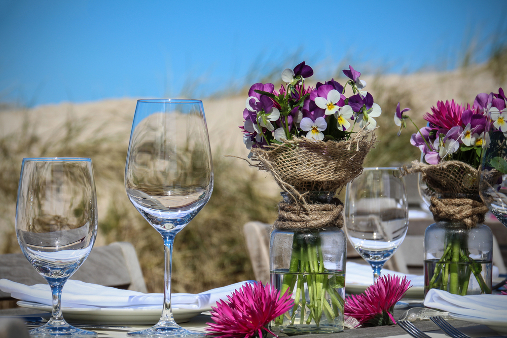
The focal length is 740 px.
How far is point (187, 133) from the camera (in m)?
0.73
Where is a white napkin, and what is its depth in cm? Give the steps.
Location: (367, 274)
Edge pixels: (346, 272), (423, 279)
Span in the image = √((423 - 346)² + (279 - 272)²) = 77 px
Real span ≈ 10.3 cm
Depth = focal length × real span / span in the image = 740 × 10.3 / 77 = 99.0 cm
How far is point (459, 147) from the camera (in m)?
0.85
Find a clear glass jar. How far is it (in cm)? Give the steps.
Location: (309, 275)
Edge pixels: (310, 196), (311, 332)
Span in the image = √((311 - 310)² + (332 - 196)²) = 136 px
Real span ≈ 13.2 cm
Depth = focal length × real span / span in the image = 740 × 13.2 / 136 = 71.8 cm
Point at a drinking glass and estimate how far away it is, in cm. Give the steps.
Location: (376, 214)
Edge pixels: (374, 279), (378, 167)
Span in the image = √((378 - 374)² + (279 - 167)²) = 112 px
Real span ≈ 13.5 cm
Depth = focal length × real span / span in the image = 740 × 13.5 / 112 = 89.2 cm
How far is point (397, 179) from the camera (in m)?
0.90
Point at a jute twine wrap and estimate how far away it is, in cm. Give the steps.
Location: (314, 176)
Edge pixels: (274, 224), (373, 131)
Span in the image = √((373 - 274)² + (224 - 131)²) = 136 px
Real span ≈ 13.6 cm
Depth = focal length × real span / span in the image = 740 × 13.6 / 136 = 74.0 cm
